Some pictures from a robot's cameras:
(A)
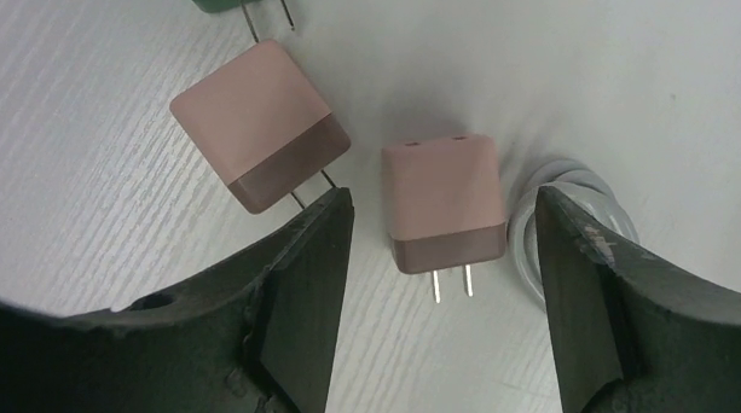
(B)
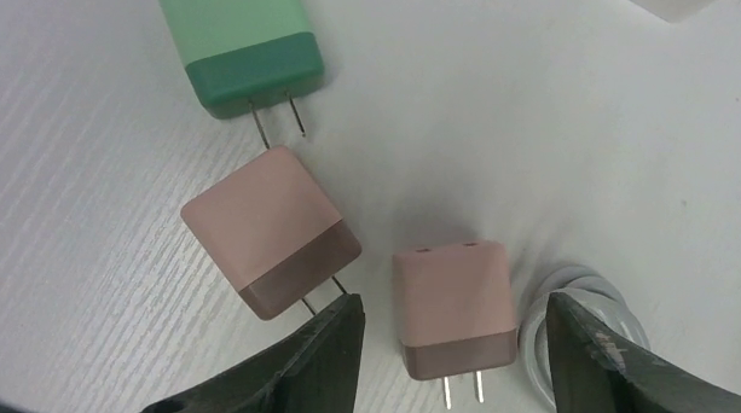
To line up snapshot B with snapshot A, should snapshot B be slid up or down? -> up
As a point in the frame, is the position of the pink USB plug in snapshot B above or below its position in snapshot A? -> below
